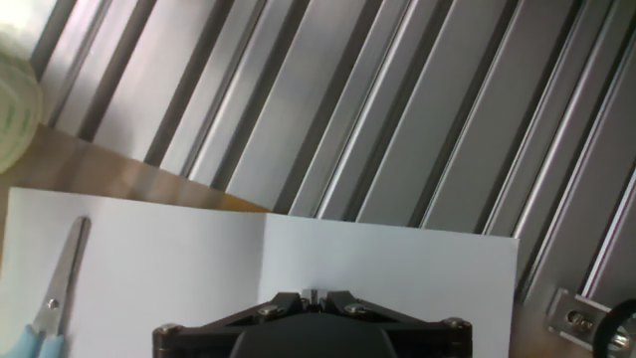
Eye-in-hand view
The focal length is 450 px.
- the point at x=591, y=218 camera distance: 11.3 in
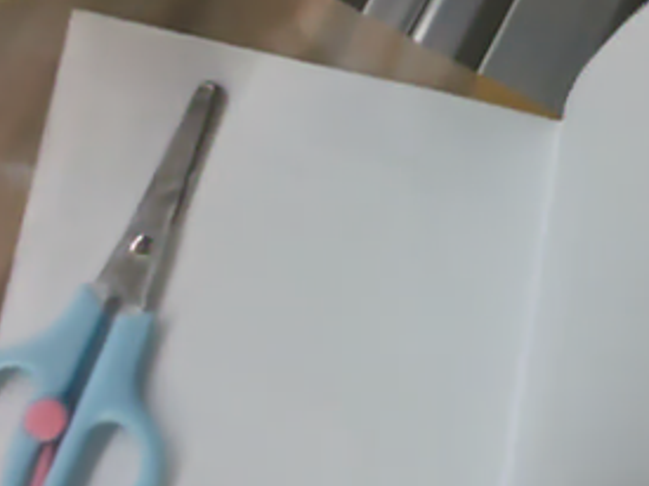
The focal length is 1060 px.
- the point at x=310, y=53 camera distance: 12.6 in
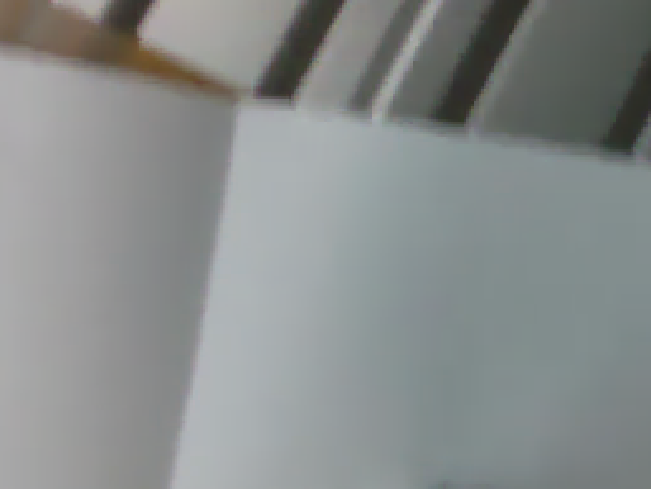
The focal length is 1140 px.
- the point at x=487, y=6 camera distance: 10.7 in
